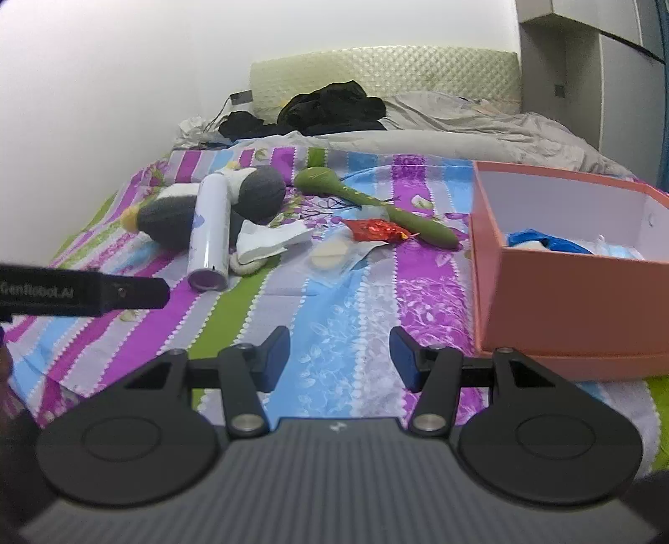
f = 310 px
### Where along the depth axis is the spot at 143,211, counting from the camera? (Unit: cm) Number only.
45.1

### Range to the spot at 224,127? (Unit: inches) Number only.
70.8

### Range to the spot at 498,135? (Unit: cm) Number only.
87.4

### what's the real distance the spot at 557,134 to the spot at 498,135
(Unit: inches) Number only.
12.9

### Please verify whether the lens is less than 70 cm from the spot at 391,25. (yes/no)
No

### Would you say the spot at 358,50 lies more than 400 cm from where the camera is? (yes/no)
No

